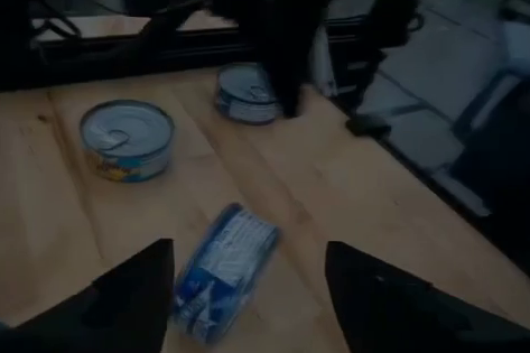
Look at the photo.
Question: Forward gap along the tool axis between gripper tips and the tipped can near [221, 269]? Answer in mm.
Answer: ~71 mm

Question: Tell me whether the hand should shift up or down, as the wrist camera sees it, to point at the tipped can near [221, 269].
Answer: Down

Question: What lateral offset do the fingertips have to make up to be aligned with the tipped can near [221, 269]? Answer in mm.
Answer: Left 11 mm

